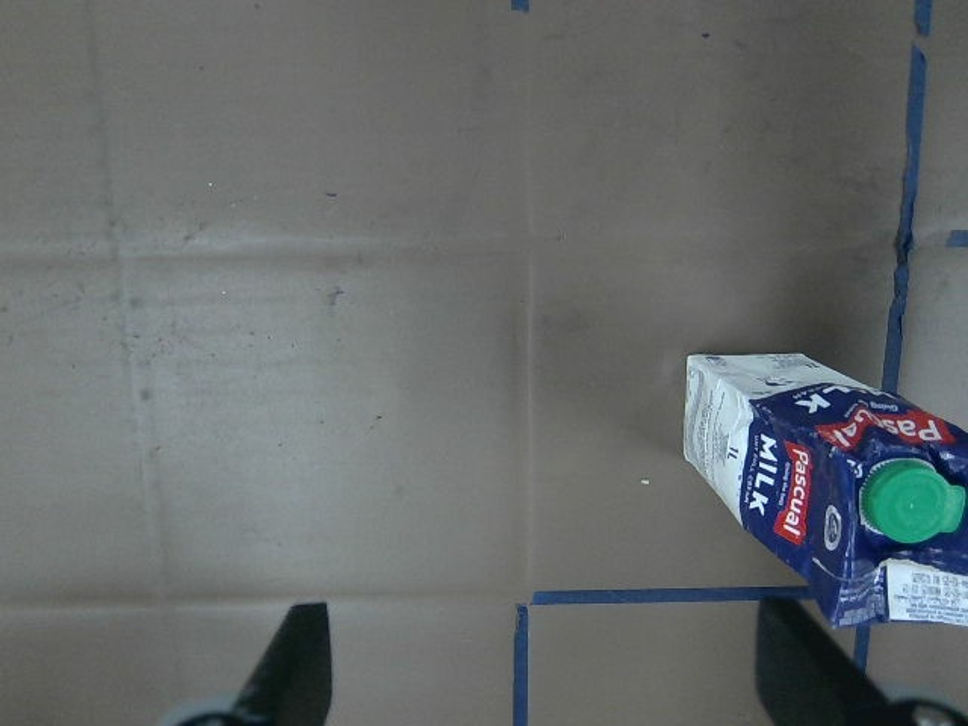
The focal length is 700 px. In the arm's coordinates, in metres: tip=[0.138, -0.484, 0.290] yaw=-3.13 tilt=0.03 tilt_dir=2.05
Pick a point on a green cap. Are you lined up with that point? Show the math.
Green cap: at (909, 502)
Where the gripper would land: (503, 397)
Error right in the picture ≈ 0.148 m
Error up in the picture ≈ -0.012 m
Picture right, in the arm's axes = (cos(yaw), sin(yaw)) = (cos(-3.13), sin(-3.13)) = (-1.000, -0.012)
Picture up, in the arm's axes = (-sin(yaw), cos(yaw)) = (0.012, -1.000)
Move = error right × picture right + error up × picture up = 0.148 × (-1.000, -0.012) + (-0.012) × (0.012, -1.000) = (-0.148, 0.010) m
New position = tip + move = (0.138, -0.484) + (-0.148, 0.010) = (-0.010, -0.474) m
Distance to move = √((-0.148)² + 0.010²) = 0.148 m
Lined up (within 0.02 m)? 0.148 ≥ 0.02, so no
